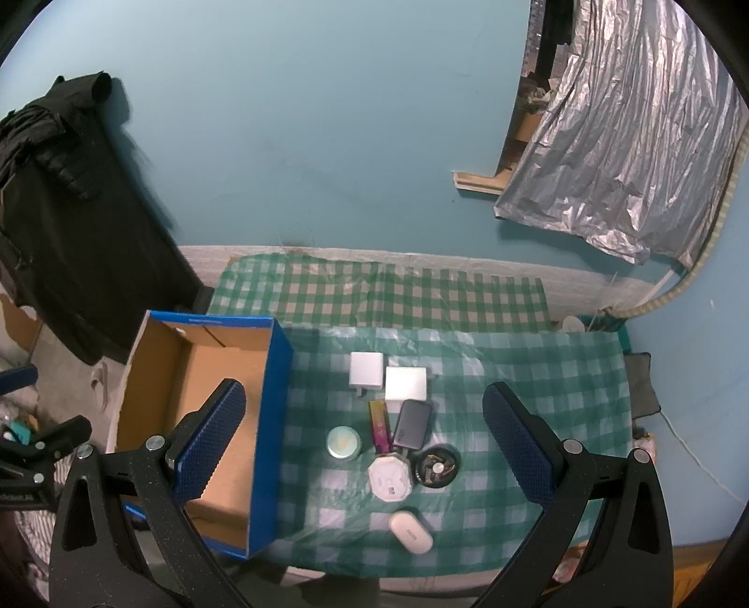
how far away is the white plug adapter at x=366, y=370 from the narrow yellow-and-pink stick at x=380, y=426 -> Straight-line distance, the narrow yellow-and-pink stick to the white plug adapter: 8.3 cm.
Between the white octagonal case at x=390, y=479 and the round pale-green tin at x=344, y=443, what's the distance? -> As the crow flies, the white octagonal case at x=390, y=479 to the round pale-green tin is 7.9 cm.
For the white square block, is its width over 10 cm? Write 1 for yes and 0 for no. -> 0
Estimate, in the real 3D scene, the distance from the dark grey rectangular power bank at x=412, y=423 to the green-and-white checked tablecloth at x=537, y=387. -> The direct distance between the dark grey rectangular power bank and the green-and-white checked tablecloth works out to 22.8 cm.
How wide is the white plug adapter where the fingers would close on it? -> The real width of the white plug adapter is roughly 5.0 cm.
